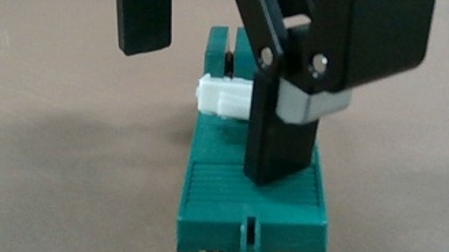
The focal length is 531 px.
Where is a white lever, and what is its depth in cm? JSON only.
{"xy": [229, 98], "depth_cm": 16.8}
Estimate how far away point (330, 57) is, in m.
0.122
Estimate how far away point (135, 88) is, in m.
0.272
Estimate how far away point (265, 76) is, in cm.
13.8
